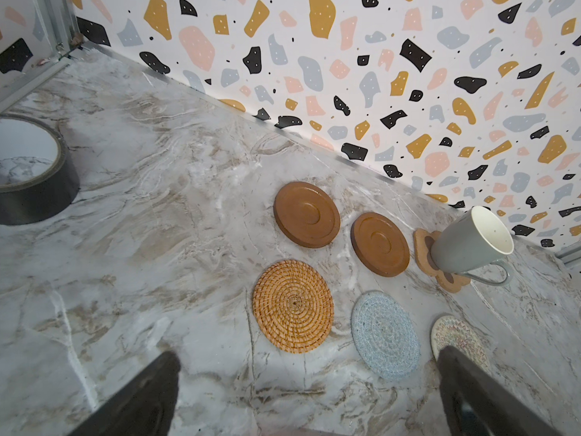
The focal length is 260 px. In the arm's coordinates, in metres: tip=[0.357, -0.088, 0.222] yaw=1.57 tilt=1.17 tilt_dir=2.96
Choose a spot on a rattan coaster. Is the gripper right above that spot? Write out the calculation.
Rattan coaster: at (292, 299)
Going straight down, the gripper lands at: (214, 412)
Offset right in the picture ≈ 0.071 m
Offset up in the picture ≈ 0.110 m
Picture right, in the arm's axes = (cos(yaw), sin(yaw)) = (cos(1.57), sin(1.57)) = (0.001, 1.000)
Picture up, in the arm's axes = (-sin(yaw), cos(yaw)) = (-1.000, 0.001)
Move = offset right × picture right + offset up × picture up = 0.071 × (0.001, 1.000) + 0.110 × (-1.000, 0.001) = (-0.110, 0.071) m
Goal = tip + move = (0.357, -0.088) + (-0.110, 0.071) = (0.247, -0.017) m
Distance to move = √((-0.110)² + 0.071²) = 0.131 m
Lined up (within 0.02 m)? 0.131 ≥ 0.02, so no
